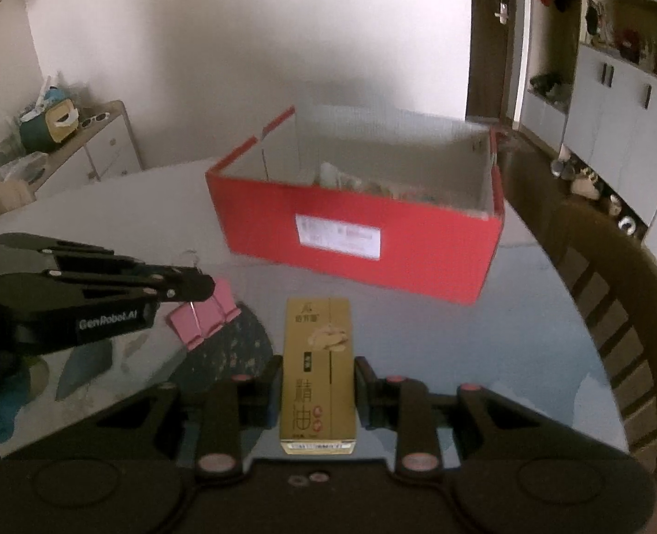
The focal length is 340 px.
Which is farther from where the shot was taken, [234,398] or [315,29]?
[315,29]

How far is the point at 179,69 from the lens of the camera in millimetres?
977

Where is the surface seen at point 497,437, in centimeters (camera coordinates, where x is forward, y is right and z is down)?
(6.0, 3.6, 3.6)

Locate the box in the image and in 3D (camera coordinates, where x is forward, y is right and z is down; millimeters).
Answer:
(360, 241), at (303, 28, -23)

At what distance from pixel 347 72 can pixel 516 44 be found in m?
2.11

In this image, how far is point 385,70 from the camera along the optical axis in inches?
41.09

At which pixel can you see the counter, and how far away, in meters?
(490, 338), 0.284 meters

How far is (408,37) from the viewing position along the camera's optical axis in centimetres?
95.6

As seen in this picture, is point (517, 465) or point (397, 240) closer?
point (517, 465)

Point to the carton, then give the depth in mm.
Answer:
[319, 366], 127 mm

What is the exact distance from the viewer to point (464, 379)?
0.844ft

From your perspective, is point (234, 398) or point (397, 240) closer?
point (234, 398)

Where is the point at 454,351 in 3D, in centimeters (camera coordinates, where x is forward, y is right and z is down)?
(27.8, 10.9, 7.2)

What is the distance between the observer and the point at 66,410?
0.797ft

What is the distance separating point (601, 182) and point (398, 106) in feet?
5.32

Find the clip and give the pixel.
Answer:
(203, 322)

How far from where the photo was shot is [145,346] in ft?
0.98

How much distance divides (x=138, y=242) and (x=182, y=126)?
0.90m

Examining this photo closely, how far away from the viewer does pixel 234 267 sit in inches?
14.71

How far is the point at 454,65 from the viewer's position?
102.3 cm

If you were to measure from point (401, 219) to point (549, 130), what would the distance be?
262.4 cm
